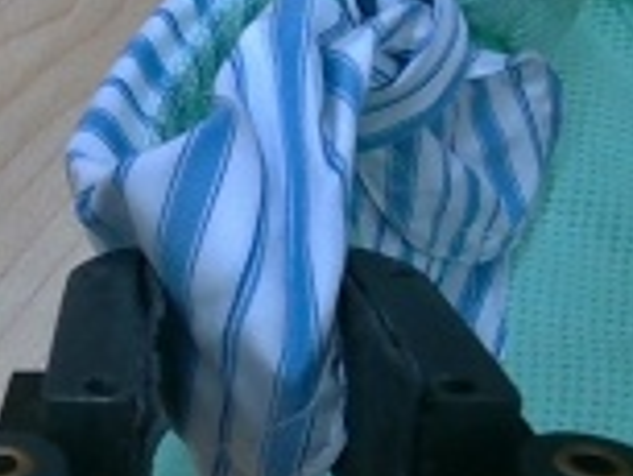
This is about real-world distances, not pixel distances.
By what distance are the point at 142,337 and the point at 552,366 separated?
0.422ft

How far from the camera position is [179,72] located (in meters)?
0.101

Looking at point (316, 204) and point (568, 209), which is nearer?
point (316, 204)

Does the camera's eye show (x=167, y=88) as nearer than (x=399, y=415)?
No

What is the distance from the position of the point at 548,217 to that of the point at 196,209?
5.34 inches

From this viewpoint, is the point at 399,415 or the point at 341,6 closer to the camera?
the point at 399,415

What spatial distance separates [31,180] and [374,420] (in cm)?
13.8

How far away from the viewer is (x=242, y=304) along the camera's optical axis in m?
0.086

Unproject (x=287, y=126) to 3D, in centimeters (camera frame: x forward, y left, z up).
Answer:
(8.8, 0.3, 1.1)

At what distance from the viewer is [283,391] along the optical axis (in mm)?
88

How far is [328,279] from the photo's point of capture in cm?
8.7

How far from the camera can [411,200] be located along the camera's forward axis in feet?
0.392

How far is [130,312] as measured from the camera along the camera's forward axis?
0.085 metres

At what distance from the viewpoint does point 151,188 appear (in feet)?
0.292

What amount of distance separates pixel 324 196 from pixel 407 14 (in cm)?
2.8

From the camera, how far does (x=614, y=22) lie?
0.766ft

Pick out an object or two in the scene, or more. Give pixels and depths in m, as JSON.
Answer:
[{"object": "striped cloth", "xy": [304, 167], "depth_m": 0.087}]

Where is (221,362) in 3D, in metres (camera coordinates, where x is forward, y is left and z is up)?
(0.089, 0.010, -0.012)
